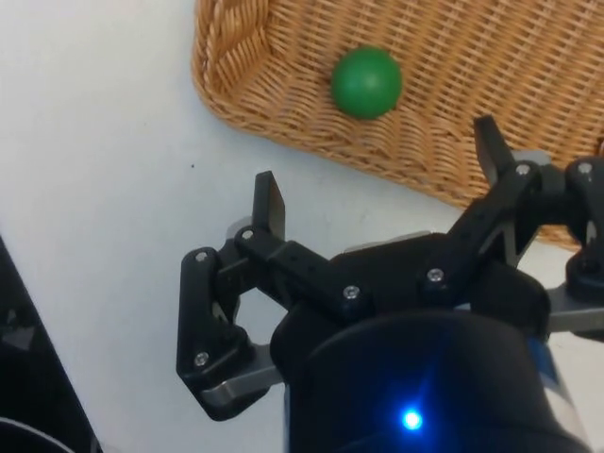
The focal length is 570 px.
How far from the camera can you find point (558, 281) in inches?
17.75

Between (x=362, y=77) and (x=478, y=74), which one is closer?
(x=362, y=77)

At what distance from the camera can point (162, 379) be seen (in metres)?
0.555

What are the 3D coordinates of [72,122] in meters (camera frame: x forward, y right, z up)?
(0.432, -0.173, 0.086)

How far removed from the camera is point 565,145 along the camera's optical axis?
387 millimetres

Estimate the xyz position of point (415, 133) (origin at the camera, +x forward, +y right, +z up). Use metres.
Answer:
(0.379, 0.074, 0.068)

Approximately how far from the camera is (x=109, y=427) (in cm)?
59.8

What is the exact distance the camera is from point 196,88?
0.349 metres

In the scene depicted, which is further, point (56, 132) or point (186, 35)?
point (56, 132)

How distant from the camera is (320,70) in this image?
0.381 meters

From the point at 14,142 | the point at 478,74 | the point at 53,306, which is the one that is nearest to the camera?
the point at 478,74

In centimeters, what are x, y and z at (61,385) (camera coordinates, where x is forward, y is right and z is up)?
(60.3, -25.2, -15.5)

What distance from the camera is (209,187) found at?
17.53 inches

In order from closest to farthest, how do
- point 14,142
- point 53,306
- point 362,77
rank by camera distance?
point 362,77, point 14,142, point 53,306

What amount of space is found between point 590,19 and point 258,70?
20.5 cm

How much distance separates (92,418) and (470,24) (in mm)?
510

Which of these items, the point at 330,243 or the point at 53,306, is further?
the point at 53,306

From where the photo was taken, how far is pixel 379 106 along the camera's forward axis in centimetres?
35.5

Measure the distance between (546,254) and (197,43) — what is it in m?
0.297

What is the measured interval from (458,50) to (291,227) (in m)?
0.178

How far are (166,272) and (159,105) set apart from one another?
0.146m

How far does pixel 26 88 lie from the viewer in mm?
422

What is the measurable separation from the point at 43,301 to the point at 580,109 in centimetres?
46.2
